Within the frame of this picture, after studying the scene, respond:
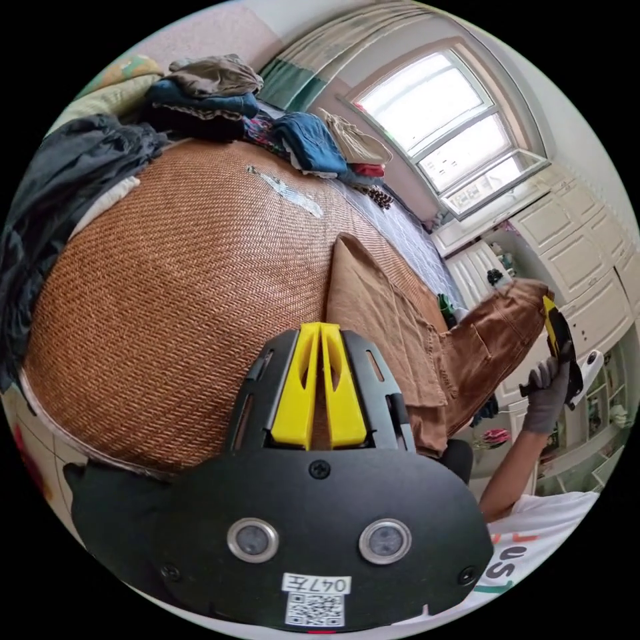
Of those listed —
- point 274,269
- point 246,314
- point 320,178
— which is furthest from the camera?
point 320,178

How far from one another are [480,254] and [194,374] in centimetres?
333.2

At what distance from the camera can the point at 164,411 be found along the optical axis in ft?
0.438

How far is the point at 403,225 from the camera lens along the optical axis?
179.0cm

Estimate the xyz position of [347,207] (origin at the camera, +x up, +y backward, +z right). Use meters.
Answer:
(0.529, -0.748, 0.118)

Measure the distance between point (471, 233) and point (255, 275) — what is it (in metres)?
3.371

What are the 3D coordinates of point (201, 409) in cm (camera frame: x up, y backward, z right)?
(-8.8, -16.0, -12.4)

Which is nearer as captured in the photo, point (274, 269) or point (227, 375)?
point (227, 375)

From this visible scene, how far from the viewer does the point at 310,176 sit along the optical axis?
0.631m

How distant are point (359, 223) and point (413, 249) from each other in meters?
1.070

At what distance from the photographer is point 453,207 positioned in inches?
94.03

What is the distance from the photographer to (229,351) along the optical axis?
0.640ft

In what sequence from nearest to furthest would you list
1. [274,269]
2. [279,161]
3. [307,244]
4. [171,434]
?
[171,434], [274,269], [307,244], [279,161]

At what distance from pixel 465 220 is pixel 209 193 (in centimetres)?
359.6

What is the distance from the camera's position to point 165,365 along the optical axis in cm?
14.8

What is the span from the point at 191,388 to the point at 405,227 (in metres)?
2.315

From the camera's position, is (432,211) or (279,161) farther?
(432,211)

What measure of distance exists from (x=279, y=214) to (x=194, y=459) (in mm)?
447

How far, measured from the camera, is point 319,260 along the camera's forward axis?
15.03 inches

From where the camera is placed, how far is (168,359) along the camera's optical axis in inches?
5.94

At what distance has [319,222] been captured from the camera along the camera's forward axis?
486 millimetres

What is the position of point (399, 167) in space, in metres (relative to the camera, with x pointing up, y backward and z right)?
(2.411, -2.141, 1.205)
